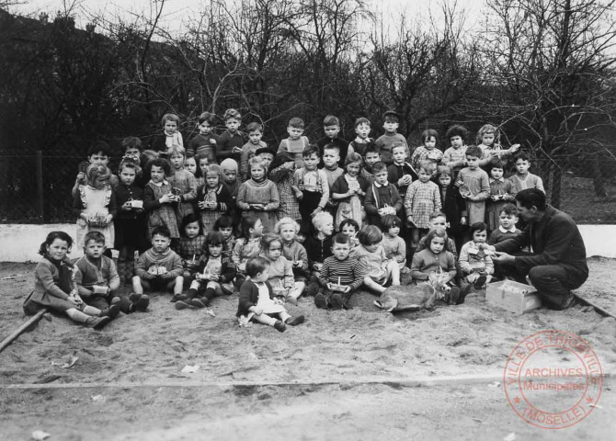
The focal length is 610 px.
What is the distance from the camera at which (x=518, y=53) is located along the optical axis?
11141mm

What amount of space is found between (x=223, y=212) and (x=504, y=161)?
3813 millimetres

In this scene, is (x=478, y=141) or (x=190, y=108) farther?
(x=190, y=108)

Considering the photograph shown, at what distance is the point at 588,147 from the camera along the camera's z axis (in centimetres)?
1050

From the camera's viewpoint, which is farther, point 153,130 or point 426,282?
point 153,130

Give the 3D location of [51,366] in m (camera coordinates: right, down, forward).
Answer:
(-2.01, 1.14, 4.73)

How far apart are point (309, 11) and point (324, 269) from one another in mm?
8689

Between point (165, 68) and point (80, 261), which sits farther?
point (165, 68)

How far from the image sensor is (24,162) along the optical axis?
31.4 feet

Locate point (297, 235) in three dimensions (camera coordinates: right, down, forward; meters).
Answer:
(-0.13, 0.19, 7.46)

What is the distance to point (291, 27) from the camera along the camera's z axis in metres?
13.4

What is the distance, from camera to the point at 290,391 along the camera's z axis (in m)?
4.12

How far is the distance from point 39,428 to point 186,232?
390 centimetres

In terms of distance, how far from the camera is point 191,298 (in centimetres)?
654

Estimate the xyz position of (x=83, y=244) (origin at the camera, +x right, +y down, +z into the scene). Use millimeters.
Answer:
(-2590, 281, 6973)

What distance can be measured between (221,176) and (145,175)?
3.15 feet

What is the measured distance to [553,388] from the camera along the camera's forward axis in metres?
4.16

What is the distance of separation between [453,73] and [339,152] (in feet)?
20.5

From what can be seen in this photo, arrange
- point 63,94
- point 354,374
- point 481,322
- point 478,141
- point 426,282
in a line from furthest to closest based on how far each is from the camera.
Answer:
1. point 63,94
2. point 478,141
3. point 426,282
4. point 481,322
5. point 354,374

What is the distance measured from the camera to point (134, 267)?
7.06m

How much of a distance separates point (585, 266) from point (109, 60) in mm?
9405

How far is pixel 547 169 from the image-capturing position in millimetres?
9875

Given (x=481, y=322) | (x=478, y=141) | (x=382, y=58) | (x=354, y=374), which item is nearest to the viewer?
(x=354, y=374)
